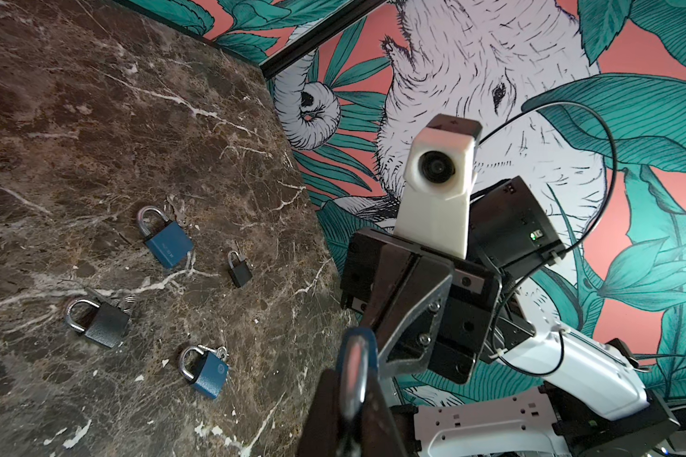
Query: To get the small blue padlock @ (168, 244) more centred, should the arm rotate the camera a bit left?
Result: yes
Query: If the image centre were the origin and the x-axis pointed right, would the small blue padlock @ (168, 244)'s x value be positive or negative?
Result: negative
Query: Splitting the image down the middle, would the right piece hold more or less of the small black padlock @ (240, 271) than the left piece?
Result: less
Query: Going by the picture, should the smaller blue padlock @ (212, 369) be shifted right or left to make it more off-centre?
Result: left
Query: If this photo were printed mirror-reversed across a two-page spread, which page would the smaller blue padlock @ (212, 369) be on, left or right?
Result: right
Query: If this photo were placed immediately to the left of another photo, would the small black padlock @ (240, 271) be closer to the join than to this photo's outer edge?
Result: no
